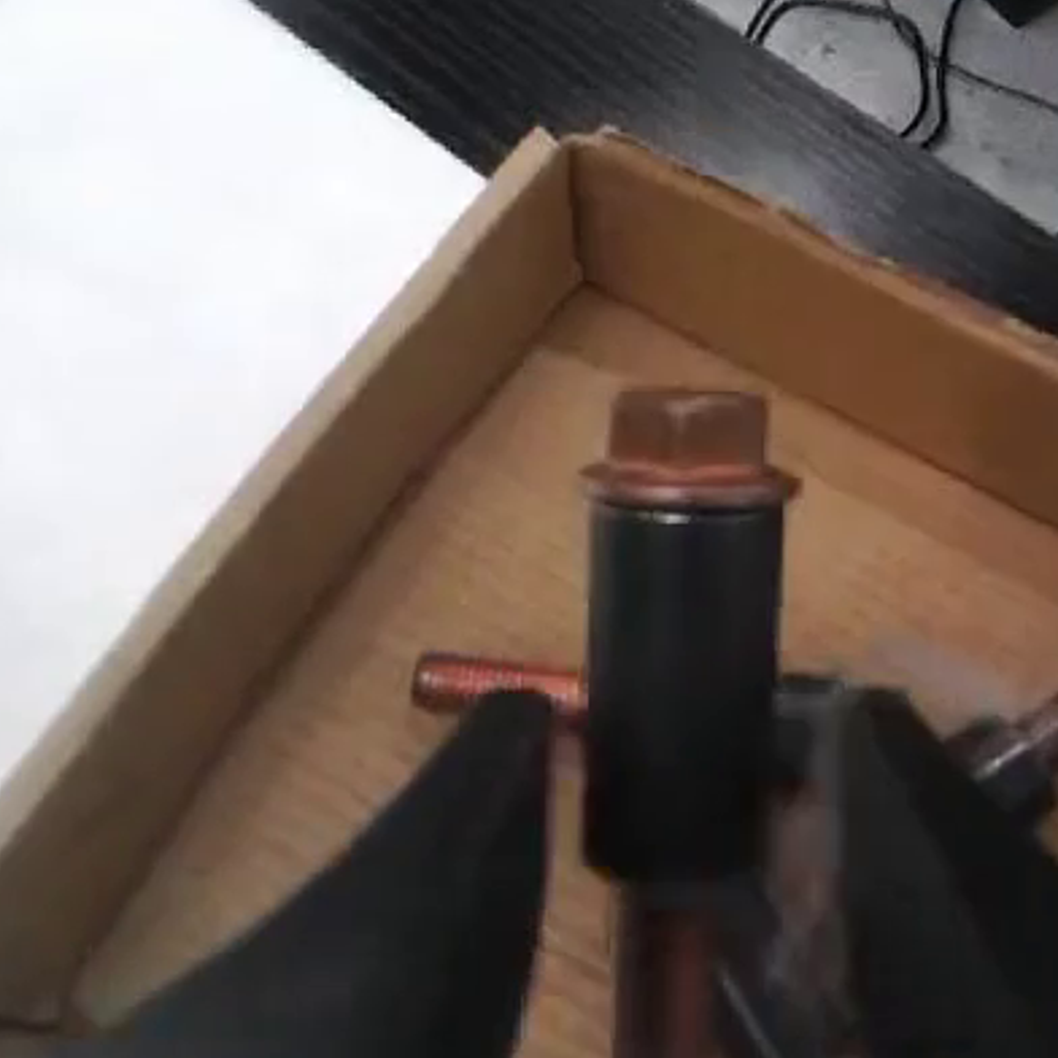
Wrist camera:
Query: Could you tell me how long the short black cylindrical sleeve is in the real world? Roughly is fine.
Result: Approximately 3 cm
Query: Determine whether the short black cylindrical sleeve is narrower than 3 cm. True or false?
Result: True
